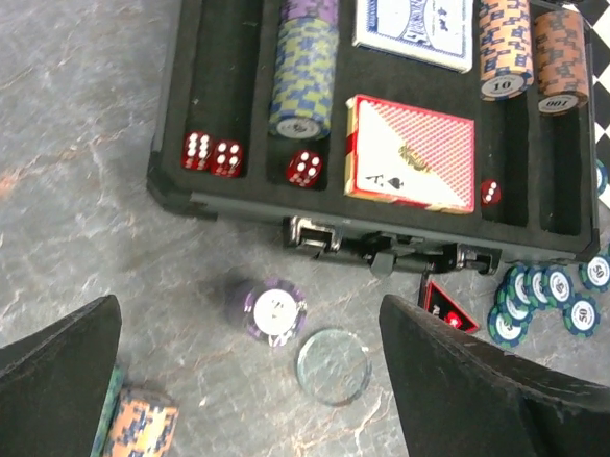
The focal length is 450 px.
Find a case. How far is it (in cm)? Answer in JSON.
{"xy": [535, 150], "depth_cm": 33.1}
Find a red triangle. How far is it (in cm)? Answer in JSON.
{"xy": [440, 304], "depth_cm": 36.3}
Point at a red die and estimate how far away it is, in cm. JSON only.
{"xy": [305, 167], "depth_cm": 28.7}
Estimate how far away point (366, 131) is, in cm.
28.6
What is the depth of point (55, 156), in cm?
30.8
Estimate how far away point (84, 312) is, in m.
0.124
